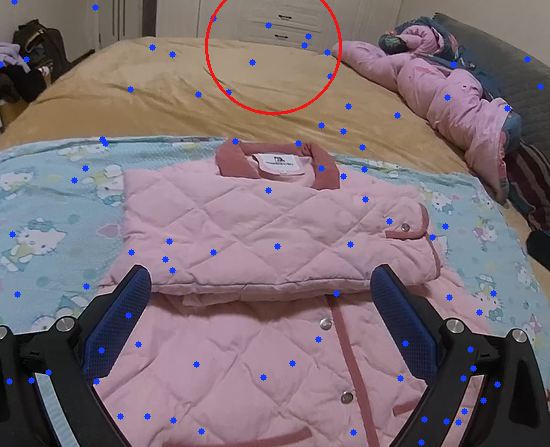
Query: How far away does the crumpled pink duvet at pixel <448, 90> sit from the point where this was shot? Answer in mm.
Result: around 795 millimetres
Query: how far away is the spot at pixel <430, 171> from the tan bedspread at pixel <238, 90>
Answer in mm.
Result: around 632 millimetres
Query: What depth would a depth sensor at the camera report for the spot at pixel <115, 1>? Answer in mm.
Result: around 1692 millimetres
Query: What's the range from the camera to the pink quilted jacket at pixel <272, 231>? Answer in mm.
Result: around 325 millimetres
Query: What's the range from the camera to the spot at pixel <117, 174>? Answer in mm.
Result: around 427 millimetres
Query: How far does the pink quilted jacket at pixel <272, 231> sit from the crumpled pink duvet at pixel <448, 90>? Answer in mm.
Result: around 973 millimetres
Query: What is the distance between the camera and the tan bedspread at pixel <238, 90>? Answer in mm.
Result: around 766 millimetres
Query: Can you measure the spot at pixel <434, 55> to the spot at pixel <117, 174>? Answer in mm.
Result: around 1527 millimetres
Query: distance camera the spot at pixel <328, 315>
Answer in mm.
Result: around 319 millimetres
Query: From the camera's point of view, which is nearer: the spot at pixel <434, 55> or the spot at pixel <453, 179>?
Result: the spot at pixel <453, 179>
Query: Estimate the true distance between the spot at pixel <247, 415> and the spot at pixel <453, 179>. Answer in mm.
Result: around 771 millimetres
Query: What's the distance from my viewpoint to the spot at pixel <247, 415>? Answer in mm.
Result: around 215 millimetres
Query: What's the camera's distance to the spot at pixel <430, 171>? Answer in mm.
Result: around 666 millimetres
